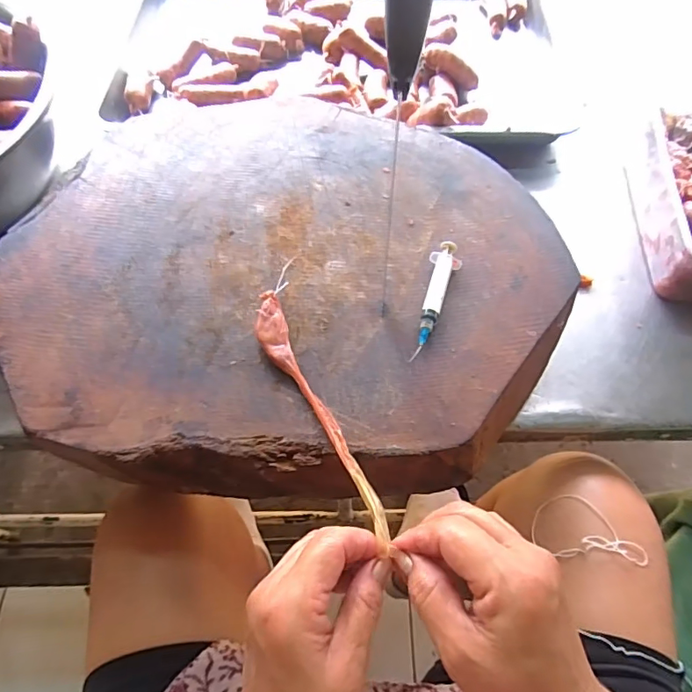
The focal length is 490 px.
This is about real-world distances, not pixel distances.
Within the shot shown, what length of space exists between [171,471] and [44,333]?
0.476 ft

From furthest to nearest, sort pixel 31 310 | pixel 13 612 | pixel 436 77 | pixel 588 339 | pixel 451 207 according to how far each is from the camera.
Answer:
pixel 13 612
pixel 436 77
pixel 588 339
pixel 451 207
pixel 31 310

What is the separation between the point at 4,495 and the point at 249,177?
1069mm

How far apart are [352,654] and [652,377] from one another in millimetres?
378

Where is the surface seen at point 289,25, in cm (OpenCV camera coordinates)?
(-8.0, -45.2, 69.2)

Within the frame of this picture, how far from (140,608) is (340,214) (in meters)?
0.376

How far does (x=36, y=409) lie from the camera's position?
341 millimetres

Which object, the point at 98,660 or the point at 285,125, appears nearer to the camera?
the point at 98,660

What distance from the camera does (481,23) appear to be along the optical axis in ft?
2.387

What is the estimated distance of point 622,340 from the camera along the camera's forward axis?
0.481 m

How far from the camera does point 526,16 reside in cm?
71.3

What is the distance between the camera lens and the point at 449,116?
55.7 cm

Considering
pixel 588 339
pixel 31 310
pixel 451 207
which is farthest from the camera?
pixel 588 339

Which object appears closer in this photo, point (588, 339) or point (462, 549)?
point (462, 549)

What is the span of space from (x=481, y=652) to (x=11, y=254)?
1.423 feet

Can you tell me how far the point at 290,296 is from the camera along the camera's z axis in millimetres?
390

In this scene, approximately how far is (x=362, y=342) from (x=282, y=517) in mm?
617

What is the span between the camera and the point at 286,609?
0.776 feet

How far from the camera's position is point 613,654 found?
14.39 inches

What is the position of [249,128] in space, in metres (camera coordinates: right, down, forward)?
(-0.095, -0.215, 0.485)

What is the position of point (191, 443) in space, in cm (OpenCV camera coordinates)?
(-10.5, 6.6, 33.3)

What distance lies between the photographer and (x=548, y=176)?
1.950 feet

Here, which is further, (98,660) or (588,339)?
(588,339)
